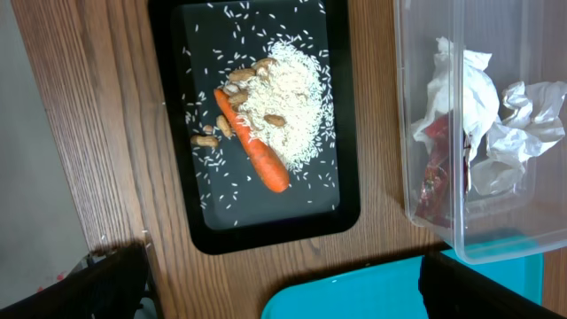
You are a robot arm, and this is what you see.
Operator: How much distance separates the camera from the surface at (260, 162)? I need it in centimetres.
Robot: 30.9 cm
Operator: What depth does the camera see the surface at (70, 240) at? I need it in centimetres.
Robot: 30.8 cm
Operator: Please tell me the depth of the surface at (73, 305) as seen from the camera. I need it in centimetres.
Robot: 6.3 cm
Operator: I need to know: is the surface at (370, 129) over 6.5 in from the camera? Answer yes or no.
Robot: yes
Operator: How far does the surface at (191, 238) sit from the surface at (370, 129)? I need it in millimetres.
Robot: 247 mm
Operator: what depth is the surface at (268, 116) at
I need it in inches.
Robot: 11.9 in
